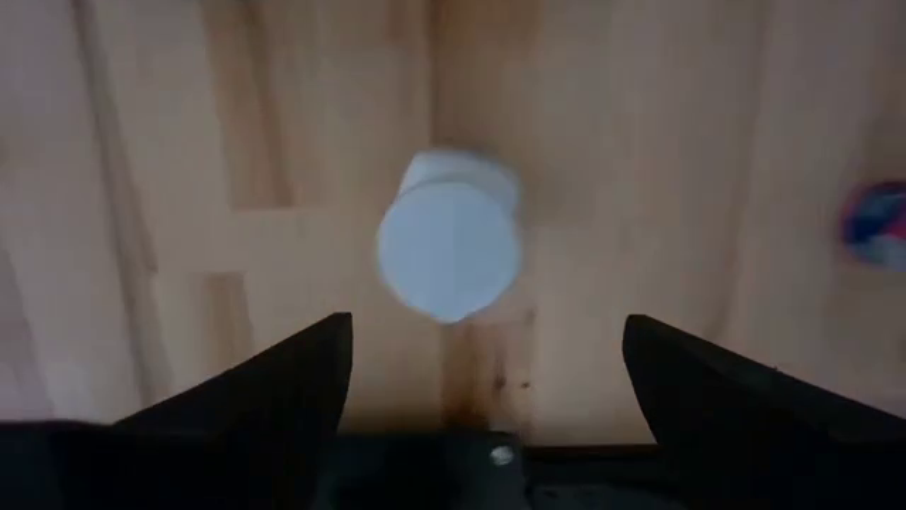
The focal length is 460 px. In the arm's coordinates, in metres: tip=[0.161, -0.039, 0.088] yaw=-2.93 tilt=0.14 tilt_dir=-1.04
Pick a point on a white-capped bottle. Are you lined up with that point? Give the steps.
White-capped bottle: pixel (450, 251)
Where the gripper would land: (495, 308)
Offset right in the picture: about -0.013 m
Offset up in the picture: about 0.016 m
Picture right, in the arm's axes = (cos(yaw), sin(yaw)) = (cos(-2.93), sin(-2.93)) = (-0.978, -0.210)
Picture up, in the arm's axes = (-sin(yaw), cos(yaw)) = (0.210, -0.978)
Move = offset right * picture right + offset up * picture up = -0.013 * (-0.978, -0.210) + 0.016 * (0.210, -0.978) = (0.016, -0.013) m
New position = tip + move = (0.161, -0.039) + (0.016, -0.013) = (0.177, -0.052) m
Length of the move = sqrt(0.016^2 + (-0.013)^2) = 0.021 m
Lined up (within 0.02 m)? 0.021 >= 0.02, so no
